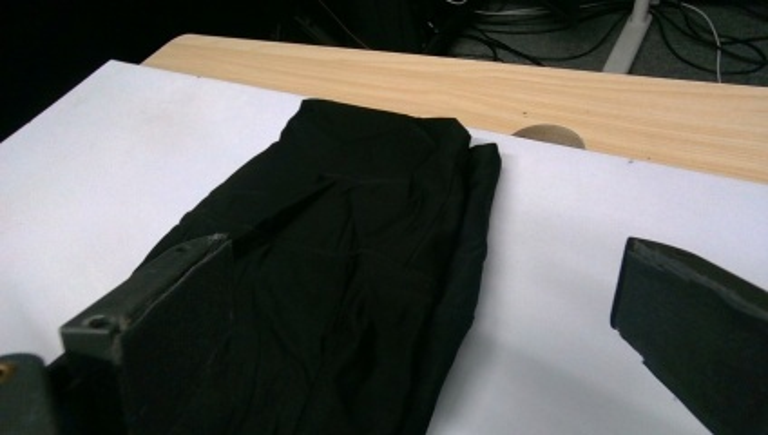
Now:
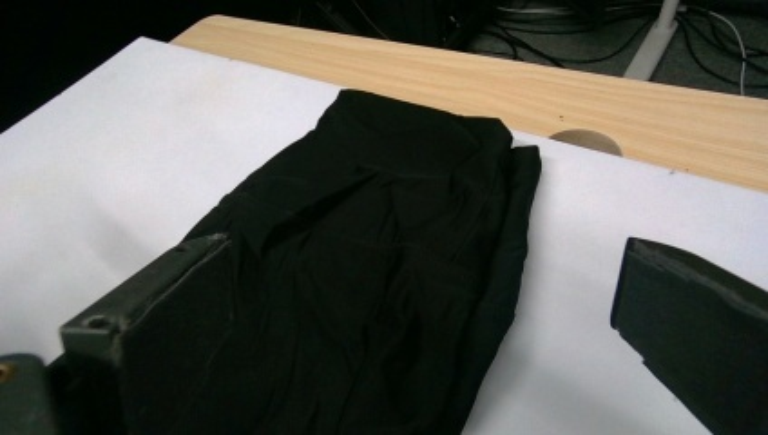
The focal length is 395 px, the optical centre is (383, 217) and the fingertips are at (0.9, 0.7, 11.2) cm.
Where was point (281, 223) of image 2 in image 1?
[240, 238]
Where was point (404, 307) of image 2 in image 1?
[359, 315]
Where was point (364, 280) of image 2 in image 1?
[323, 290]
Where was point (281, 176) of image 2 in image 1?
[242, 190]
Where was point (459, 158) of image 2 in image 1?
[417, 161]
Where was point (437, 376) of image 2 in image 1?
[393, 385]
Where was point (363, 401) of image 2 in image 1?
[317, 416]
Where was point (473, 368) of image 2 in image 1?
[432, 375]
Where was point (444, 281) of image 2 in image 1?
[400, 287]
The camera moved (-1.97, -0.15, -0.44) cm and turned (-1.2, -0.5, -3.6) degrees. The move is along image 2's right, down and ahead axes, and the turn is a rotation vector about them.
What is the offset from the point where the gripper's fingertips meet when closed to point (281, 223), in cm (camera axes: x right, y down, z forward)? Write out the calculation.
Match in image 1: (240, 238)
Lens distortion: small
Without the rotation = (240, 238) rotated by (1.2, 0.5, 3.6) degrees = (243, 221)
Parallax in x = 243 − 281 = -38 px
Pixels from centre = 243 − 383 = -140 px
Depth = (focal length × move right − pixels from centre × move ahead) ÷ parallax = (395 × (-1.97) − (-140) × (-0.44)) ÷ (-38) = (-778.15 − 61.6) ÷ (-38) = -839.75 ÷ (-38) = 22.1 cm
Right of the camera = (x − centre x) × depth ÷ focal length = (281 − 383) × 22.1 ÷ 395 = -5.7 cm
Down from the camera = (y − centre y) × depth ÷ focal length = (223 − 217) × 22.1 ÷ 395 = 0.3 cm
Offset = (right, down, depth) − fingertips = (-5.7, 0.3, 22.1) − (0.9, 0.7, 11.2) = (-6.6, -0.4, 10.9) cm
Is that point where the fingertips would close? no
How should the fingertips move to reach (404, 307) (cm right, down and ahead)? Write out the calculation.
Match in image 1: (359, 315)
Lens distortion: small
Without the rotation = (359, 315) rotated by (1.2, 0.5, 3.6) degrees = (357, 305)
Parallax in x = 357 − 404 = -47 px
Pixels from centre = 357 − 383 = -26 px
Depth = (focal length × move right − pixels from centre × move ahead) ÷ parallax = (395 × (-1.97) − (-26) × (-0.44)) ÷ (-47) = (-778.15 − 11.44) ÷ (-47) = -789.59 ÷ (-47) = 16.8 cm
Right of the camera = (x − centre x) × depth ÷ focal length = (404 − 383) × 16.8 ÷ 395 = 0.9 cm
Down from the camera = (y − centre y) × depth ÷ focal length = (307 − 217) × 16.8 ÷ 395 = 3.8 cm
Offset = (right, down, depth) − fingertips = (0.9, 3.8, 16.8) − (0.9, 0.7, 11.2) = (0.0, 3.1, 5.6) cm
Is that point where the fingertips would close? no
